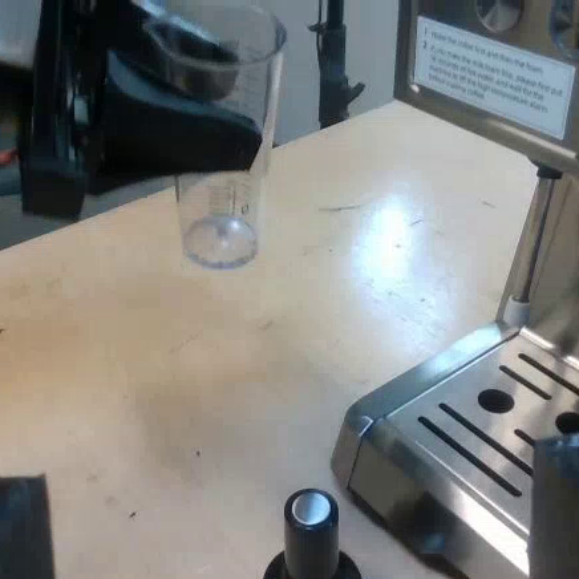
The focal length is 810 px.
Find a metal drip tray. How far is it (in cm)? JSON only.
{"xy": [466, 432], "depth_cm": 41.5}
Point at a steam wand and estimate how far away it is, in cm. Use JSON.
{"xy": [530, 252], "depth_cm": 41.9}
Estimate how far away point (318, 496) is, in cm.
36.7
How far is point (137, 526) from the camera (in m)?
0.446
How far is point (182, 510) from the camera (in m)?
0.453
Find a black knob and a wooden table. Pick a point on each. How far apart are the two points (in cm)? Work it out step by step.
Black knob: at (310, 566), depth ~ 37.2 cm
Wooden table: at (108, 372), depth ~ 54.4 cm
Gap in the image plane ~ 15.2 cm
Depth gap = 54.4 - 37.2 = 17.2 cm
Distance = sqrt(gap in the image plane**2 + depth gap**2) = sqrt(15.2**2 + 17.2**2) = 23.0 cm
